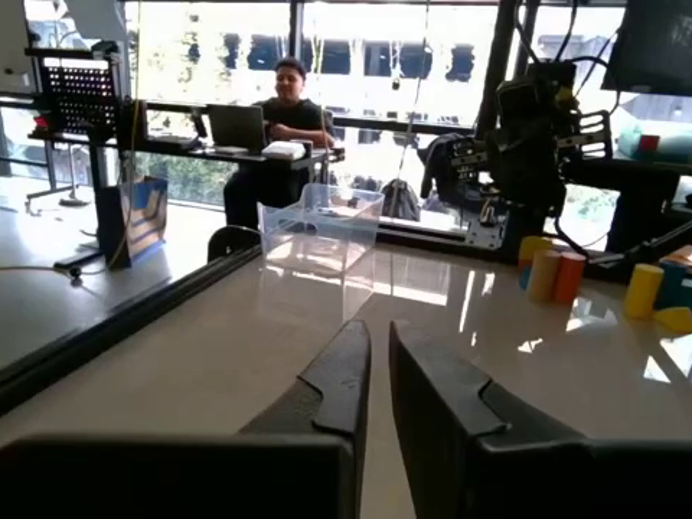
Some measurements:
[request] Could you estimate how far the surface at (401, 117) is from the camera? No need to be exact.
[reply] 118in
[request] Could you estimate how far the surface at (61, 329) is from the camera? No need to be exact.
[reply] 80in
[request] Could you estimate how far the surface at (434, 387) is from the camera? No need to be exact.
[reply] 3in
[request] Could you estimate how far the surface at (58, 317) is from the camera? No need to be exact.
[reply] 84in
[request] Could you estimate how far the surface at (668, 39) is from the camera? No need to be exact.
[reply] 43in
